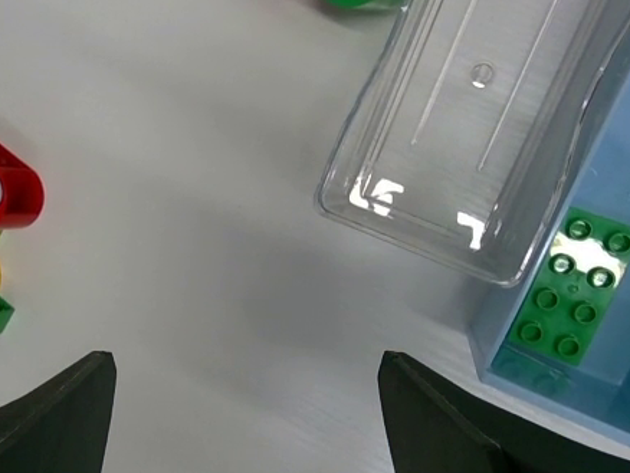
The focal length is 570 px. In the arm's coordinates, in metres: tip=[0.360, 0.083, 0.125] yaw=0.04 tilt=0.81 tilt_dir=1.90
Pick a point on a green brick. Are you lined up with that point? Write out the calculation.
Green brick: pixel (583, 269)
Spot straight below the gripper: (328, 301)
Error right in the picture: about 0.110 m
Error up in the picture: about 0.020 m
Picture right, in the arm's axes = (cos(yaw), sin(yaw)) = (cos(0.04), sin(0.04)) = (0.999, 0.040)
Picture up, in the arm's axes = (-sin(yaw), cos(yaw)) = (-0.040, 0.999)
Move = error right * picture right + error up * picture up = 0.110 * (0.999, 0.040) + 0.020 * (-0.040, 0.999) = (0.109, 0.024) m
Target = tip + move = (0.360, 0.083) + (0.109, 0.024) = (0.469, 0.107) m
Length of the move = sqrt(0.109^2 + 0.024^2) = 0.112 m
Lined up (within 0.02 m)? 0.112 >= 0.02, so no
